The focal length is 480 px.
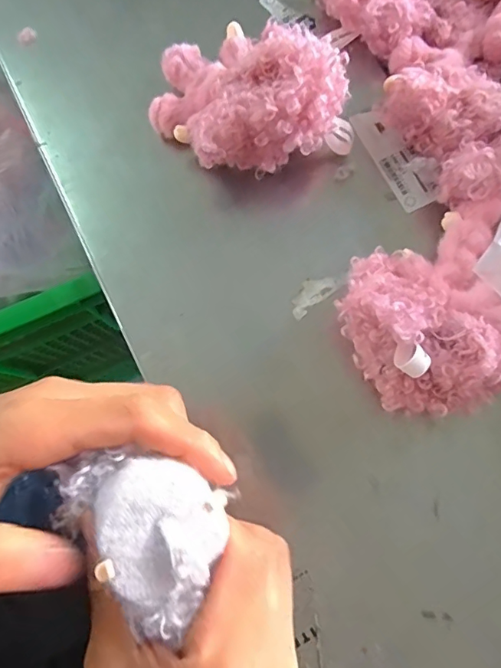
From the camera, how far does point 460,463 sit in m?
0.279

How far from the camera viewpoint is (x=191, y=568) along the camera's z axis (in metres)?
0.173

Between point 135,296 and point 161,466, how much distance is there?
14.9cm

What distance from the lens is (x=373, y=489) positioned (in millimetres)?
284

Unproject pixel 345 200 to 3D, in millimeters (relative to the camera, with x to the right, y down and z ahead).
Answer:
(63, -89, 319)

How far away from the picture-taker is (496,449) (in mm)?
281

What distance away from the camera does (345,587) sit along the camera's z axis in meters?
0.273

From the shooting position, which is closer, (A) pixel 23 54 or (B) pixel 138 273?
(B) pixel 138 273

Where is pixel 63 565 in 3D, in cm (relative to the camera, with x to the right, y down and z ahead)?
(-6.9, 8.5, 17.6)

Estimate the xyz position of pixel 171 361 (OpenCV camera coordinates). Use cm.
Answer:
(-5.0, 1.7, 30.1)

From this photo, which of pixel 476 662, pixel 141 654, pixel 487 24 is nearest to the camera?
pixel 141 654

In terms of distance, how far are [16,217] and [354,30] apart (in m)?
0.275

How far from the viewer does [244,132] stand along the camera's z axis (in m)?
0.279

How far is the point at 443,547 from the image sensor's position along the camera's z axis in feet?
0.895

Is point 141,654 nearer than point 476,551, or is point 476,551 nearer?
point 141,654

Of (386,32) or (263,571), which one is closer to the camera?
(263,571)

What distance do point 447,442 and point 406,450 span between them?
2.4cm

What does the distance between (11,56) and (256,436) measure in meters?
0.320

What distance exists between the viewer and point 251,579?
7.11 inches

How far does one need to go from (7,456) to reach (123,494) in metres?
0.047

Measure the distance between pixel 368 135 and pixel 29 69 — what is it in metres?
0.247

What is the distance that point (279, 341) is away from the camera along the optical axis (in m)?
0.304

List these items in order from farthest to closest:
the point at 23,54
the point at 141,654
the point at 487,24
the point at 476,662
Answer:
the point at 23,54
the point at 487,24
the point at 476,662
the point at 141,654
